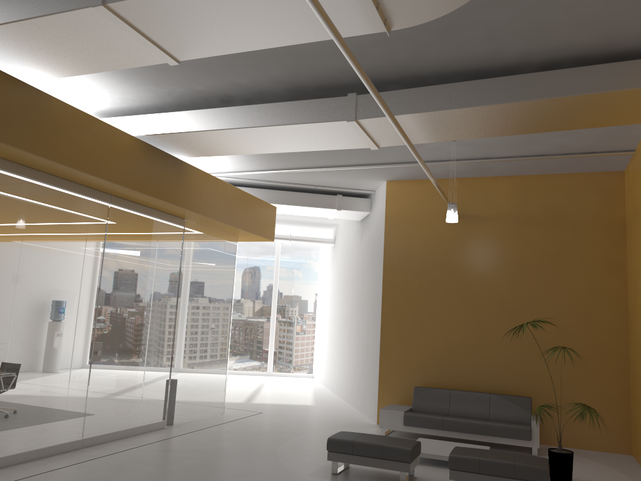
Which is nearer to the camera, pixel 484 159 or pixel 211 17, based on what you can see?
pixel 211 17

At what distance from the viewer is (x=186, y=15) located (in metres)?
4.47

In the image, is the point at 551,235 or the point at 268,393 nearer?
the point at 551,235

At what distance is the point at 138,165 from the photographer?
7265mm

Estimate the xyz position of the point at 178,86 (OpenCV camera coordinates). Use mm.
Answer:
(-1743, -1889, 6825)

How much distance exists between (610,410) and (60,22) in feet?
29.7

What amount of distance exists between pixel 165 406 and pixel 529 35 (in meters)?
7.12

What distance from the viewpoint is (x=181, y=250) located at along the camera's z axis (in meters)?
8.99

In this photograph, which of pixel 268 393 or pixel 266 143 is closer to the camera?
pixel 266 143

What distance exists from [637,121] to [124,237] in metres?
6.54

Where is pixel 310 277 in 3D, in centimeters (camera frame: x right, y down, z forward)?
(-32, 121, 1832)

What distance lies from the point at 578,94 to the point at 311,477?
4.95 meters

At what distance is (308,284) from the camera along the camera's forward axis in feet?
59.9

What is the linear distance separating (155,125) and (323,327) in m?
10.5

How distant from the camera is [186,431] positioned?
8.44m

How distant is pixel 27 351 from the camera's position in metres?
6.27

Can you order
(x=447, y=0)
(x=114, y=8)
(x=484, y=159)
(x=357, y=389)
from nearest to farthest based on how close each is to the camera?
(x=447, y=0) < (x=114, y=8) < (x=484, y=159) < (x=357, y=389)

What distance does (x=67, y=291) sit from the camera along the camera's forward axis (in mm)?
6807

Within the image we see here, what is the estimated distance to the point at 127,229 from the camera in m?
7.81

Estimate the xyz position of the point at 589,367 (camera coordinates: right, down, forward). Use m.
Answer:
(4.31, 2.04, 8.90)

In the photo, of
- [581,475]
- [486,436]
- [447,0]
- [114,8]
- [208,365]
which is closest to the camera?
[447,0]

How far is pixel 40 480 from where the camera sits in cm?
562

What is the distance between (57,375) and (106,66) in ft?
12.1
